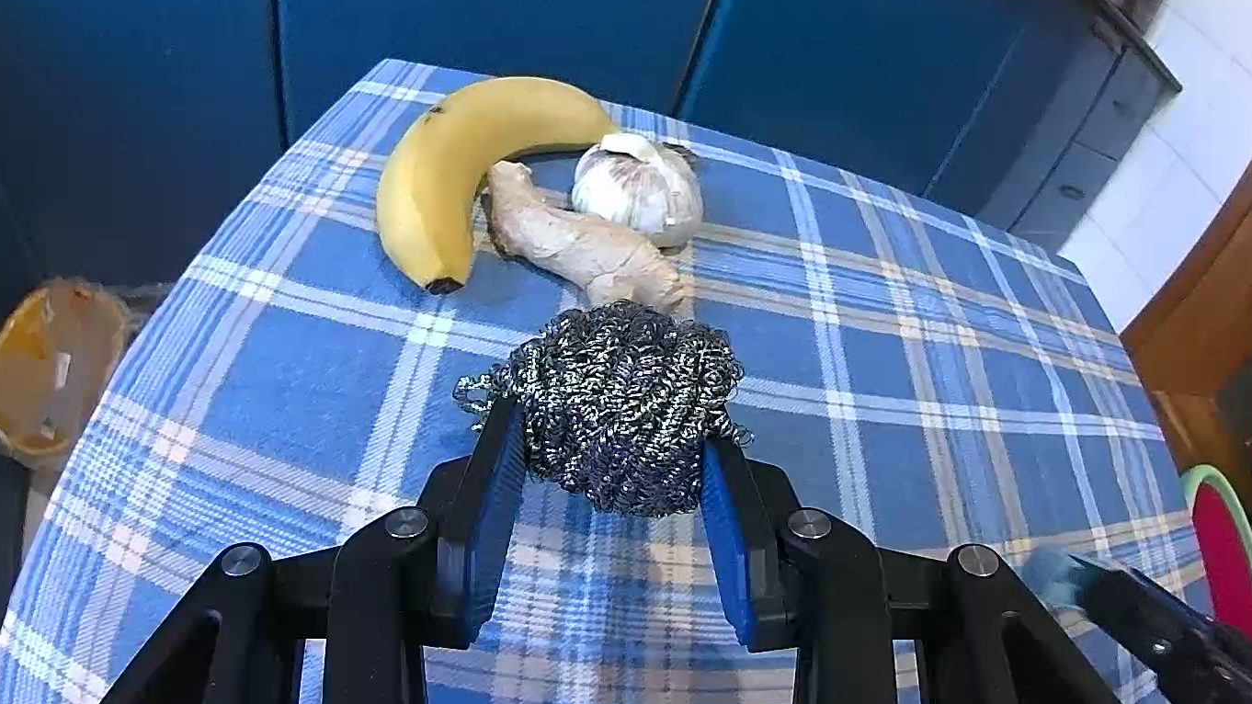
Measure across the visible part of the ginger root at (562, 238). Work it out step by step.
True size ≈ 8.4 cm
Endpoints: (489, 195), (677, 306)
Apparent size = √((677 − 489)² + (306 − 195)²) = 218 px
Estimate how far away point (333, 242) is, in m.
0.198
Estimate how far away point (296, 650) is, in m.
0.061
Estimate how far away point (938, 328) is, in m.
0.245
